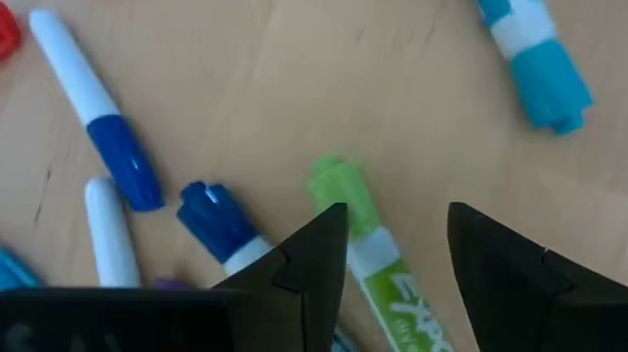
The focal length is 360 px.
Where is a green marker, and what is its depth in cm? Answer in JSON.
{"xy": [411, 326], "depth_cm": 11.0}
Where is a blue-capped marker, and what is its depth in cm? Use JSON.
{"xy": [103, 121], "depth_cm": 12.2}
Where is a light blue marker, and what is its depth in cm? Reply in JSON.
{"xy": [553, 91], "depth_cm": 10.6}
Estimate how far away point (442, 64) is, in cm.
12.4
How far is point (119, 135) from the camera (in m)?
0.123
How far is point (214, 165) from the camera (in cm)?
12.8
